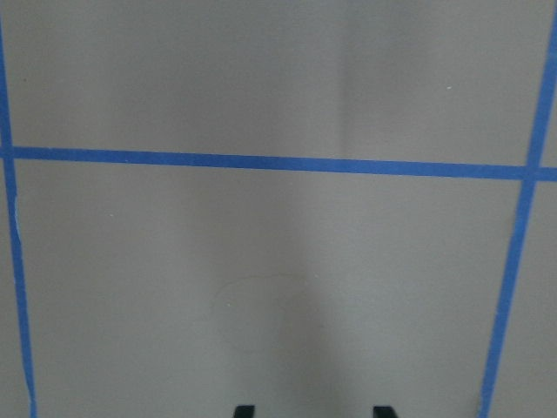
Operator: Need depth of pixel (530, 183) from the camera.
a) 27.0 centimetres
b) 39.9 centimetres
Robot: a
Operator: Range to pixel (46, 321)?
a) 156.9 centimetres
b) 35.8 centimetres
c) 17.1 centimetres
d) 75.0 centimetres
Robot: b
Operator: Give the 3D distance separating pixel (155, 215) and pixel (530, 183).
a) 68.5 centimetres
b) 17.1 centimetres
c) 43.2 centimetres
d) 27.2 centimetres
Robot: d
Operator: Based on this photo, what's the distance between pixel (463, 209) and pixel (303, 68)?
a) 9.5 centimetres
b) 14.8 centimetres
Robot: b
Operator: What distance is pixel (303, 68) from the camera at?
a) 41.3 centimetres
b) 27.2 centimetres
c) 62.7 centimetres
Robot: b
